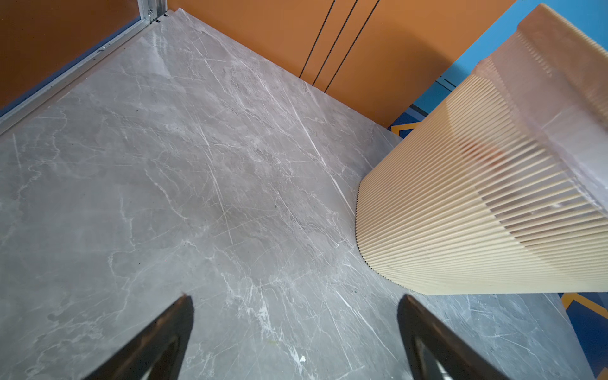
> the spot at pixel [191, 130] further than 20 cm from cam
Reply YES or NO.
YES.
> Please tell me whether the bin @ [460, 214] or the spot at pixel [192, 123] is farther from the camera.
The spot at pixel [192, 123].
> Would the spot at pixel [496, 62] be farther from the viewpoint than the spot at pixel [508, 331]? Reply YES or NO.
NO.
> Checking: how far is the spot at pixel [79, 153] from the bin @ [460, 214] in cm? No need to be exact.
44 cm.
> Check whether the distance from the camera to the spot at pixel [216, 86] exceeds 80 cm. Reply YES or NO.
NO.
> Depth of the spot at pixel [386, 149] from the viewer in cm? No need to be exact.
54 cm.
